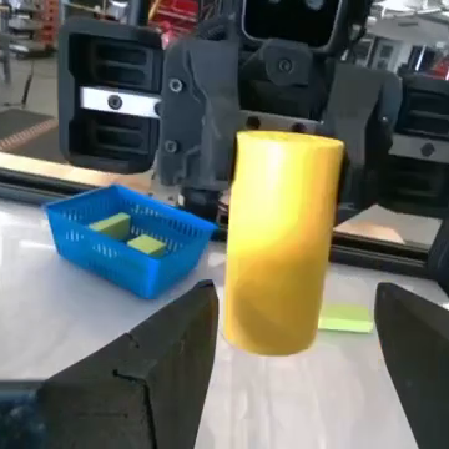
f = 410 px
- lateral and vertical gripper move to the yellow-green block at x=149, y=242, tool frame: 5.3 in to the left; 4.4 in down
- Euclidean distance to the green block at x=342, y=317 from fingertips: 13.3 in
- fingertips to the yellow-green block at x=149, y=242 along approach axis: 12.4 in
